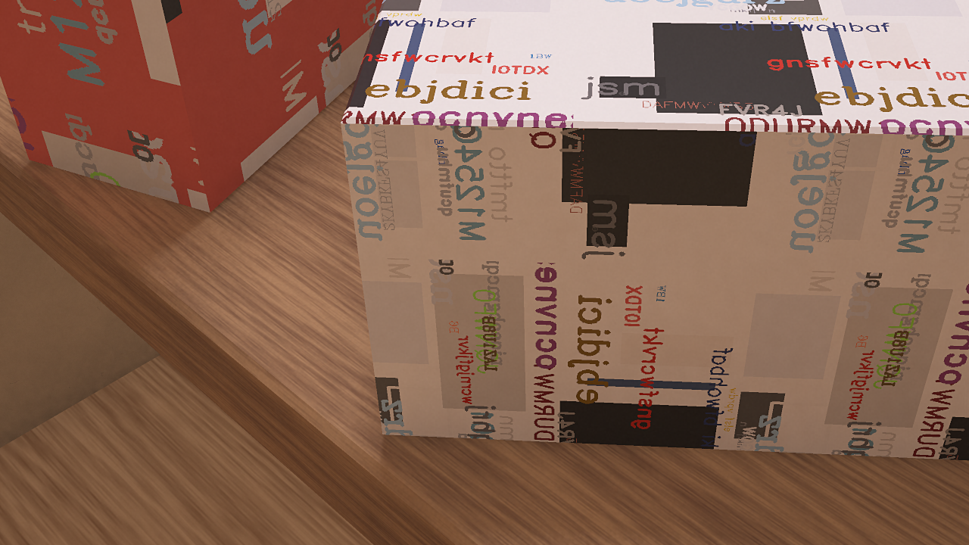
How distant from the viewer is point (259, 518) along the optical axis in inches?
41.19

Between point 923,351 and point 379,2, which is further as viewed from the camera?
point 379,2

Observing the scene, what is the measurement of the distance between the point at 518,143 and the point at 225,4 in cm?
12.5

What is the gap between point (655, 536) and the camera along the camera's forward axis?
0.707ft

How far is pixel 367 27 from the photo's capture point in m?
0.346

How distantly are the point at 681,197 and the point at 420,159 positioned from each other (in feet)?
0.144

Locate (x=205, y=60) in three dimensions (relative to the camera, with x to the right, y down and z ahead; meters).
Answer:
(-0.068, -0.052, 0.280)

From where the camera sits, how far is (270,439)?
0.877 feet

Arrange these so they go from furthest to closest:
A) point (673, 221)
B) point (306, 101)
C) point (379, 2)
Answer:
point (379, 2), point (306, 101), point (673, 221)

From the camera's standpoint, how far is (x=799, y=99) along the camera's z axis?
0.616 ft

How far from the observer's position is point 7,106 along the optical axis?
345 mm

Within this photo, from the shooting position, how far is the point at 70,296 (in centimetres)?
110.3

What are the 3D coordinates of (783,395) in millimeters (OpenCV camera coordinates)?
(57, 23, 219)

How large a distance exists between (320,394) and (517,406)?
0.046 metres

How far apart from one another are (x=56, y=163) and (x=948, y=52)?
0.230m

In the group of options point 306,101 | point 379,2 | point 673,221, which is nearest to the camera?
point 673,221

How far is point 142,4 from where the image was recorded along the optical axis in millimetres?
263

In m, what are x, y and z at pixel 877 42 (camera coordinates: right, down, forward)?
(0.069, -0.040, 0.201)

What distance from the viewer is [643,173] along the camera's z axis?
0.189m

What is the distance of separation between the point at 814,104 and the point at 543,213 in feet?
0.156
